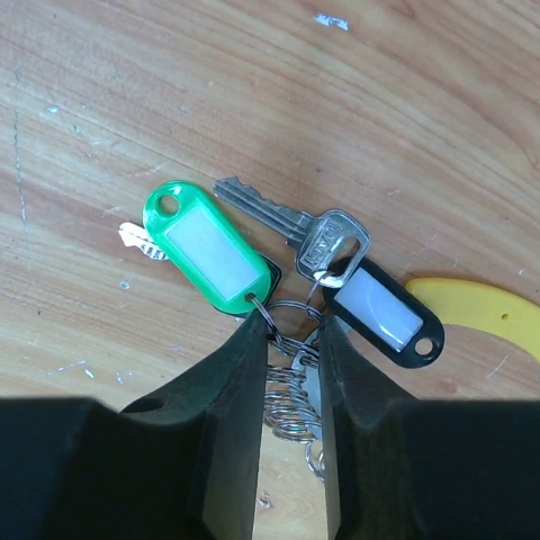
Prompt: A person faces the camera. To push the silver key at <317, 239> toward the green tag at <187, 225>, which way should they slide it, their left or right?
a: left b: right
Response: b: right

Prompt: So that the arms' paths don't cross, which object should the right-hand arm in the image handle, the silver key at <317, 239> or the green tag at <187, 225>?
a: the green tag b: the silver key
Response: b: the silver key

